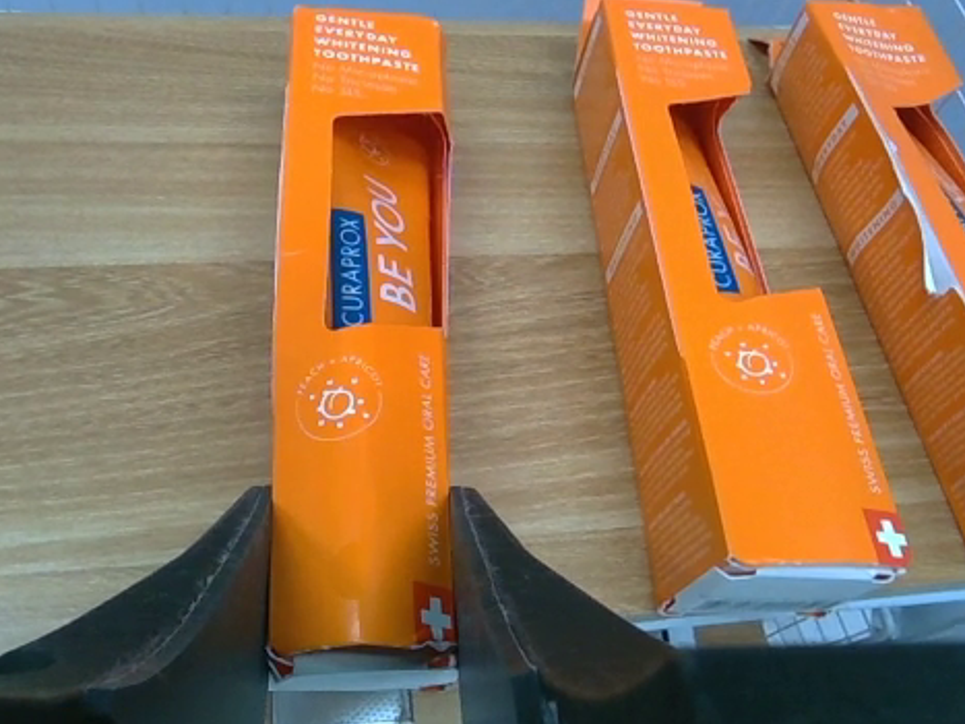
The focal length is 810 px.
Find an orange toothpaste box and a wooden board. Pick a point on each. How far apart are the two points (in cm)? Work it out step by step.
Orange toothpaste box: at (362, 332), depth ≈ 14.6 cm
Wooden board: at (65, 311), depth ≈ 18.8 cm
Offset across the image ≈ 7.2 cm
Depth offset = 18.8 - 14.6 = 4.2 cm
Total distance = √(offset across the image² + depth offset²) = √(7.2² + 4.2²) = 8.3 cm
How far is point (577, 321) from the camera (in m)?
0.203
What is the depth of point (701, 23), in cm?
21.5
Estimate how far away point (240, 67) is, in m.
0.235
